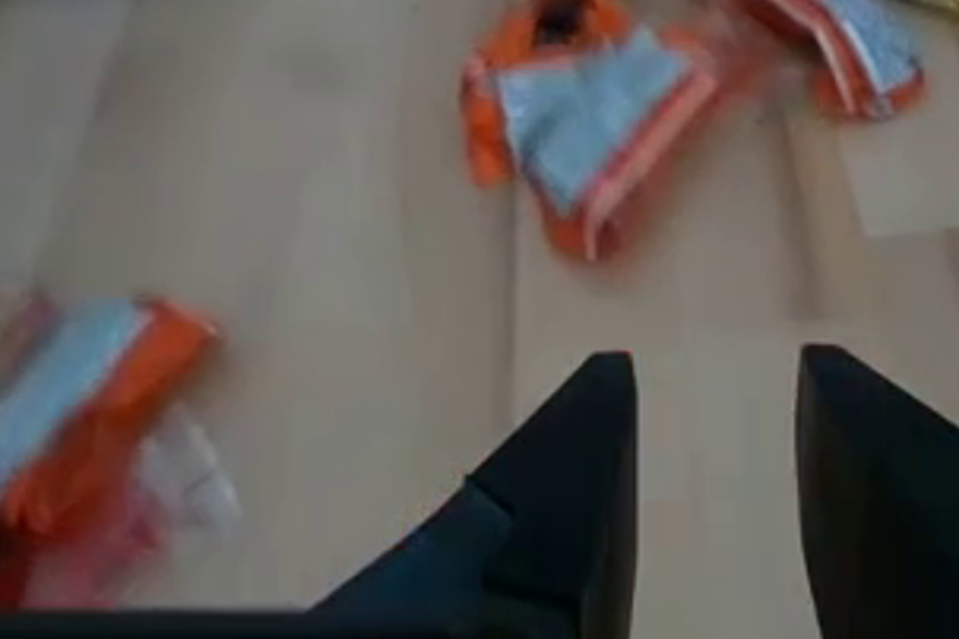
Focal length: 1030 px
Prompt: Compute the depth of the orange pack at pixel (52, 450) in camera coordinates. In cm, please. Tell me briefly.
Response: Looks like 23.5 centimeters.

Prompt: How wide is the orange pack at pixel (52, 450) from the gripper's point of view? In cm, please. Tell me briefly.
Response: Around 3.4 centimeters, I'd say.

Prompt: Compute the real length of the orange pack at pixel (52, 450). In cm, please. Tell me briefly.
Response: Probably 6.2 centimeters.

